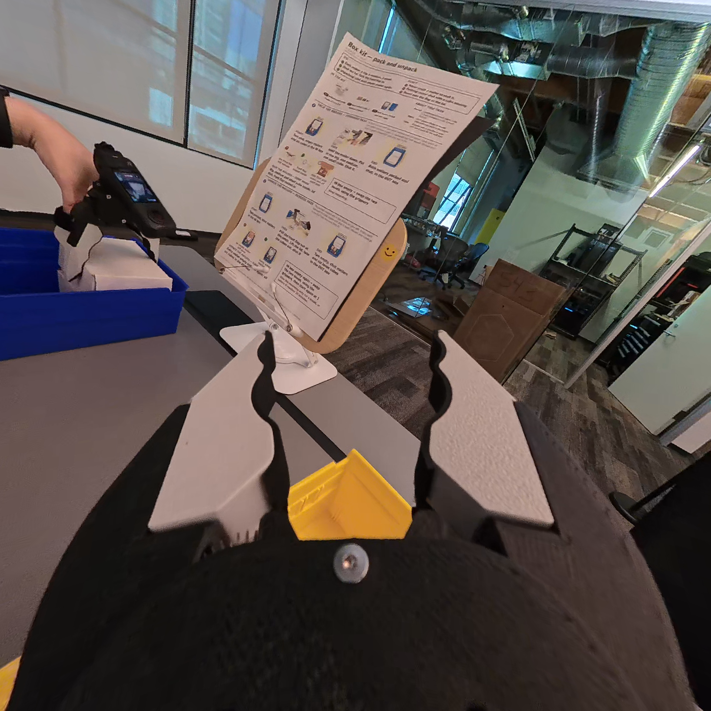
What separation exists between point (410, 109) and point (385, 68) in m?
0.107

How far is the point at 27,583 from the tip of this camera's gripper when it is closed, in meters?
0.347

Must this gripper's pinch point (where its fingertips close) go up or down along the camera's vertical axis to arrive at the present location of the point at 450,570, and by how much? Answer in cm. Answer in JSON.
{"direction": "down", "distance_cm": 4.9}

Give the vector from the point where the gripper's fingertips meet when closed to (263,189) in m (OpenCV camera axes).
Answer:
(-0.160, -0.279, 0.373)

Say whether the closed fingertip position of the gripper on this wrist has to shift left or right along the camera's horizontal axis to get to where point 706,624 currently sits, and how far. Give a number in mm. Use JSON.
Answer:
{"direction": "right", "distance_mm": 564}

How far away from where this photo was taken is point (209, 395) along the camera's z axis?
0.304 feet

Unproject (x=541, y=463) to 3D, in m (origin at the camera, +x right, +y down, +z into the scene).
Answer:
(0.044, 0.026, 0.071)

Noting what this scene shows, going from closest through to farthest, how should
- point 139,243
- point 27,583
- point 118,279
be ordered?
1. point 27,583
2. point 118,279
3. point 139,243

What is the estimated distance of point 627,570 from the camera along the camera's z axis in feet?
0.172

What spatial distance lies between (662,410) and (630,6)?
3.360 m

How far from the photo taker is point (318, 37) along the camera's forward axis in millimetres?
2688

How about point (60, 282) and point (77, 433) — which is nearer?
point (77, 433)

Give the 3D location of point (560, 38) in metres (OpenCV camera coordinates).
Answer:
(1.833, -2.833, 2.667)

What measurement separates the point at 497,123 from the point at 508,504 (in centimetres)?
664.5

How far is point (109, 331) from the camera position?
0.473 meters

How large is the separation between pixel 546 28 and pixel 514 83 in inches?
70.45

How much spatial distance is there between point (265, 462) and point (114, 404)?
1.480ft

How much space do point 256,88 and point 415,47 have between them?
2.438 meters

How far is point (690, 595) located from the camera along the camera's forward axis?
485 millimetres

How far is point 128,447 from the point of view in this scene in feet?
1.192

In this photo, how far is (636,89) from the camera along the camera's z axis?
10.015 feet

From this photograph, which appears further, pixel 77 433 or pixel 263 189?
pixel 263 189

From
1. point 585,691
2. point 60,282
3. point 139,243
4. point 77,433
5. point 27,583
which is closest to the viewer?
point 585,691

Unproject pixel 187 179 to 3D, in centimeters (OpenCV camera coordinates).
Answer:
(-157.0, -165.0, 278.9)

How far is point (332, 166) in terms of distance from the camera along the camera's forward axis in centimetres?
47.3

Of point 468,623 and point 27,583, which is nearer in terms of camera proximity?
point 468,623

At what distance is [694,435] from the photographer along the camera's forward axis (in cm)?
285.0
